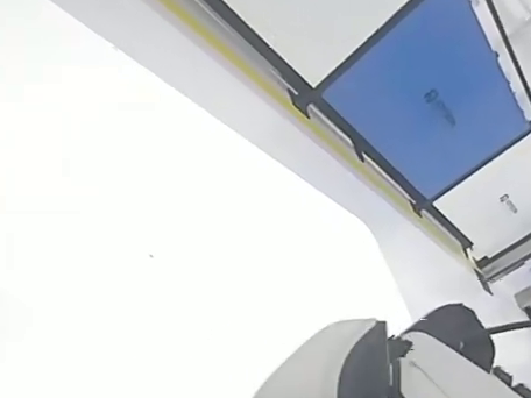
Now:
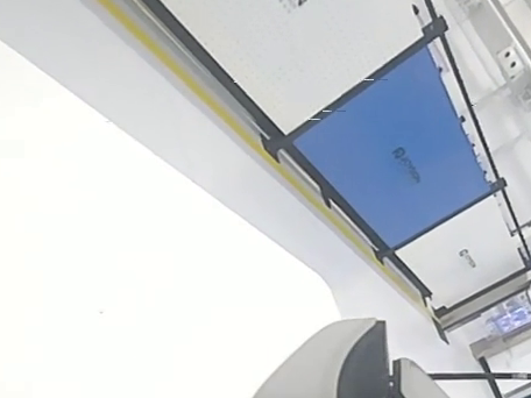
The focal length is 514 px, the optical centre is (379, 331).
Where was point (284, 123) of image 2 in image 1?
[311, 76]
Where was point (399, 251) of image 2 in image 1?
[438, 202]
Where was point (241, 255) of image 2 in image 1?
[281, 201]
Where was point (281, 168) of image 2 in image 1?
[311, 123]
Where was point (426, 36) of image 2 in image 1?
out of view
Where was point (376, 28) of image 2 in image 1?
out of view
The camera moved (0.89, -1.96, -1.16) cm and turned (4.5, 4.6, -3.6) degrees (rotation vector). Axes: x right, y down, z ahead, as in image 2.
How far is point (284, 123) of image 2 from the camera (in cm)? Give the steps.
Match in image 1: (311, 76)
Lens distortion: small
Without the rotation = (311, 76) rotated by (-4.5, -4.6, 3.6) degrees = (286, 117)
Shift in y = 117 − 123 = -6 px, too small to triangulate
Depth by eye ≈ 192.9 cm
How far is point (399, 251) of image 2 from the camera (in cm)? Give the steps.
Match in image 1: (438, 202)
Lens distortion: small
Without the rotation = (438, 202) rotated by (-4.5, -4.6, 3.6) degrees = (402, 247)
Shift in y = 247 − 251 = -4 px, too small to triangulate
Depth by eye ≈ 271.7 cm
